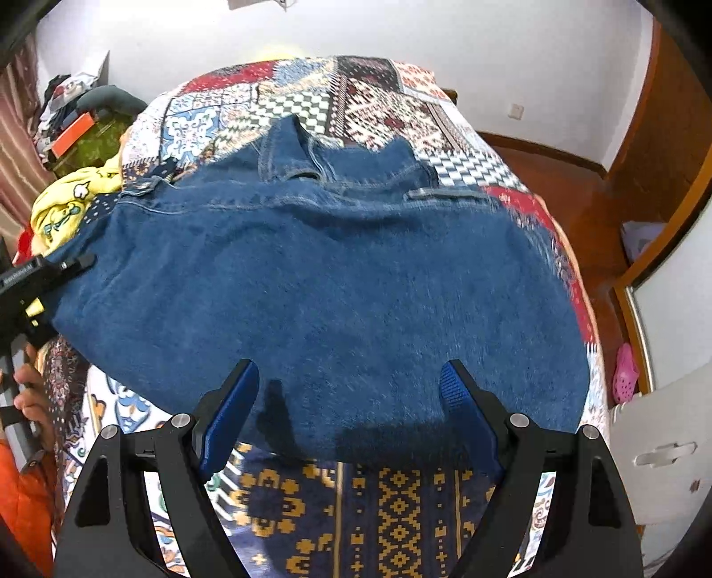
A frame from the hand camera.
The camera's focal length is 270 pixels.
### Estimate the distance between the camera and the patchwork bedspread at column 356, row 89. [centimetres]
39.8

### Which is closer: the large blue denim garment at column 337, row 276, the spot at pixel column 378, row 93?
large blue denim garment at column 337, row 276

### I want to know how far the spot at pixel column 143, row 365 is from the camera. [centimetres]
14.9

### Depth order question: does the spot at pixel column 253, row 180 come after the spot at pixel column 476, row 75 going away from the camera? Reply YES or NO.
NO

### How far is it from the spot at pixel column 143, row 365 over to the patchwork bedspread at column 356, row 89 in centimetres?
51.8

### Do you think the spot at pixel column 426, row 146 or the spot at pixel column 381, row 395 is closer to the camera?
spot at pixel column 381, row 395

### From the viewpoint of this shot, is the spot at pixel column 337, row 391 under 40 cm away? Reply YES or NO.
YES

